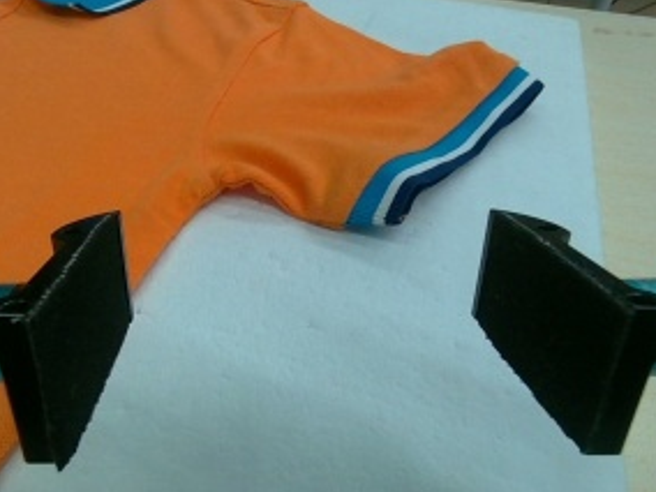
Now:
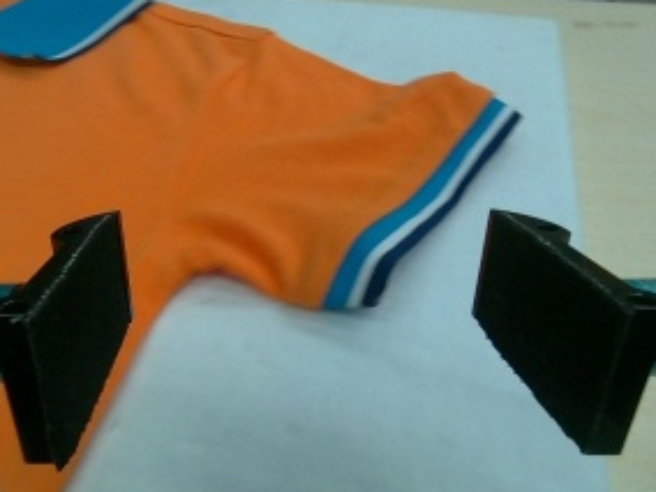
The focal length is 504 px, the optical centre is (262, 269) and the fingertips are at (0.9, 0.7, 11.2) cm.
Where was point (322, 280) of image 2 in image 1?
[347, 198]
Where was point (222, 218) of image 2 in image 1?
[252, 146]
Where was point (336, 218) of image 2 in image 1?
[362, 153]
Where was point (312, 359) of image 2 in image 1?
[334, 268]
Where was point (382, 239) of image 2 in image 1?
[408, 167]
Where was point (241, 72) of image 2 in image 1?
[274, 34]
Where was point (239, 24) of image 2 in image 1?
out of view
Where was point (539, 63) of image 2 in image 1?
[561, 51]
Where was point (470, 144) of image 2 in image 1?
[494, 104]
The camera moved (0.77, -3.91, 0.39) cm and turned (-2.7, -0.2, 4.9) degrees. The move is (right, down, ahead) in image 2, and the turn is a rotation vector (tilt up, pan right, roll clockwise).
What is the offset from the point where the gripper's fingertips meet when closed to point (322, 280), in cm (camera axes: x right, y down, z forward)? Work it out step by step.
Same point in image 1: (347, 198)
Lens distortion: small
Corrected for the turn = (347, 198) rotated by (2.7, 0.2, -4.9) degrees = (342, 166)
Parallax in y = 166 - 280 = -114 px
Pixels from centre = 166 - 269 = -103 px
Depth = (focal length * move down - pixels from centre * move ahead) / parallax = (504 * (-3.91) - (-103) * 0.39) / (-114) = (-1970.64 - (-40.17)) / (-114) = -1930.47 / (-114) = 16.9 cm
Right of the camera = (x - centre x) * depth / focal length = (322 - 262) * 16.9 / 504 = 2.0 cm
Down from the camera = (y - centre y) * depth / focal length = (280 - 269) * 16.9 / 504 = 0.4 cm
Offset = (right, down, depth) - fingertips = (2.0, 0.4, 16.9) - (0.9, 0.7, 11.2) = (1.1, -0.3, 5.7) cm
Would closing now pinch that exact spot? no
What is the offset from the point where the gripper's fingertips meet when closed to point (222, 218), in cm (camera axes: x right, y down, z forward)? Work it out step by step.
Same point in image 1: (252, 146)
Lens distortion: small
Corrected for the turn = (252, 146) rotated by (2.7, 0.2, -4.9) degrees = (242, 122)
Parallax in y = 122 - 218 = -96 px
Pixels from centre = 122 - 269 = -147 px
Depth = (focal length * move down - pixels from centre * move ahead) / parallax = (504 * (-3.91) - (-147) * 0.39) / (-96) = (-1970.64 - (-57.33)) / (-96) = -1913.31 / (-96) = 19.9 cm
Right of the camera = (x - centre x) * depth / focal length = (222 - 262) * 19.9 / 504 = -1.6 cm
Down from the camera = (y - centre y) * depth / focal length = (218 - 269) * 19.9 / 504 = -2.0 cm
Offset = (right, down, depth) - fingertips = (-1.6, -2.0, 19.9) - (0.9, 0.7, 11.2) = (-2.5, -2.7, 8.7) cm
Would closing now pinch that exact spot? no
